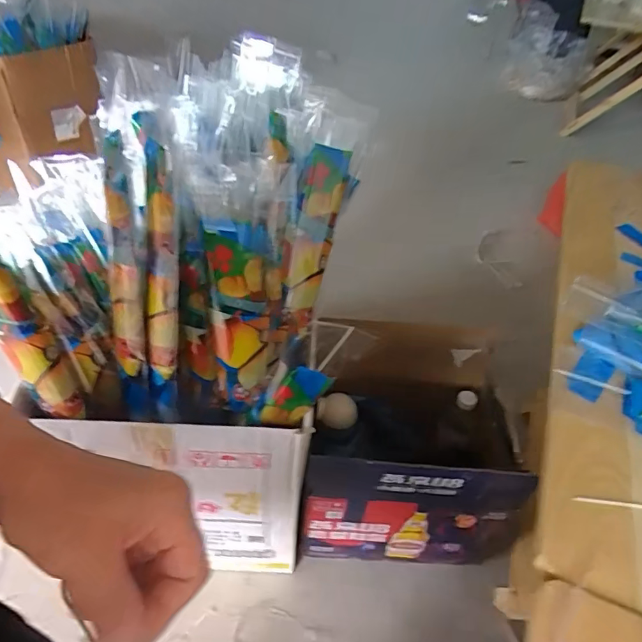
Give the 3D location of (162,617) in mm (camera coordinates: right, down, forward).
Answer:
(-75, 141, 222)

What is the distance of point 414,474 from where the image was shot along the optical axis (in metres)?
0.600

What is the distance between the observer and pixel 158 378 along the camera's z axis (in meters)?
0.527

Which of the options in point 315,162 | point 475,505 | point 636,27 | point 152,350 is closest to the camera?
point 152,350

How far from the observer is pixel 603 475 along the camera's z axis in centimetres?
39.7

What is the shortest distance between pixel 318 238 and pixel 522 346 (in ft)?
3.162

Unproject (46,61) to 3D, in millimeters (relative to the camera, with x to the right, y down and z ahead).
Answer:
(-800, -756, 1363)

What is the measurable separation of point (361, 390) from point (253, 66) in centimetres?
56.3

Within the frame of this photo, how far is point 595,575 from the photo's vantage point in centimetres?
33.4

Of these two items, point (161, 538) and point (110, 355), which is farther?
point (110, 355)

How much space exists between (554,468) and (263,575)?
0.580 meters

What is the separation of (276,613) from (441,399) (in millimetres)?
448

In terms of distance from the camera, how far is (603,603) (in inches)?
12.72

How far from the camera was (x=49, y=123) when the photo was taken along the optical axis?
146.5 centimetres

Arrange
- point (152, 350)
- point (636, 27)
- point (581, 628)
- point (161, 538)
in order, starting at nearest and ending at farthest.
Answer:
point (161, 538), point (581, 628), point (152, 350), point (636, 27)

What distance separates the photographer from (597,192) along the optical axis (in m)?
0.779

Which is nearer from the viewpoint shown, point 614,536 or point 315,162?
point 614,536

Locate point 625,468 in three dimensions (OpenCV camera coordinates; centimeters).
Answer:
(26.2, 12.7, 40.4)

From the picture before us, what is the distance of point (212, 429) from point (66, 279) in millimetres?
270

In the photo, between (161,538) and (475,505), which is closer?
(161,538)

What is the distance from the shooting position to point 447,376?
823 mm

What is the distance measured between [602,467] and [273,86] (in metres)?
0.664

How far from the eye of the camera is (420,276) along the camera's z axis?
56.26 inches
